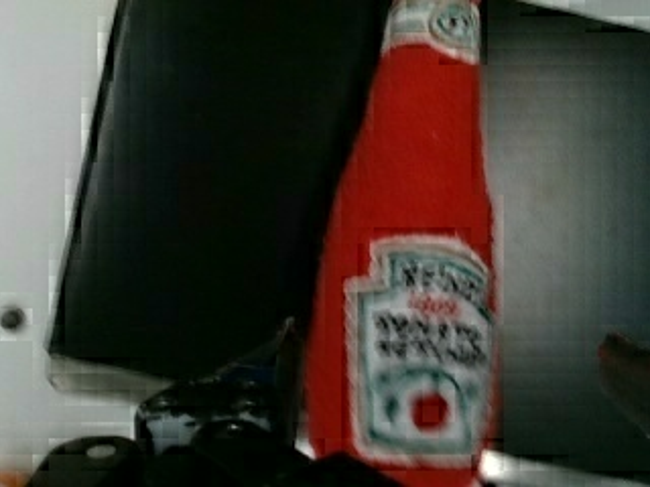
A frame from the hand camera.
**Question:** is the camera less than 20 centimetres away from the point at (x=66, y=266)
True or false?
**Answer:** False

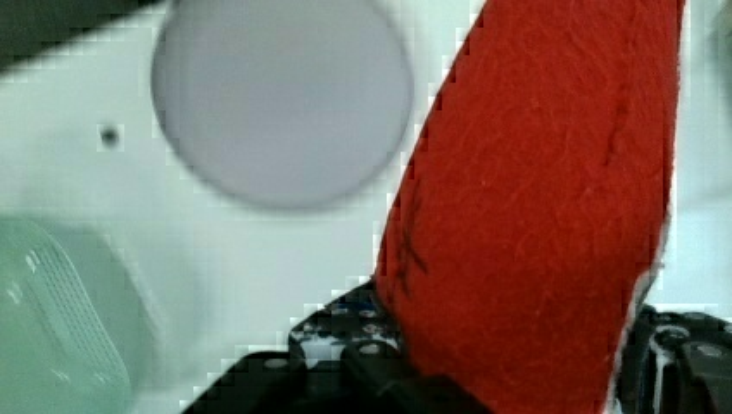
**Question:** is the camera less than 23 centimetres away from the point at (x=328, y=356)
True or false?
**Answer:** True

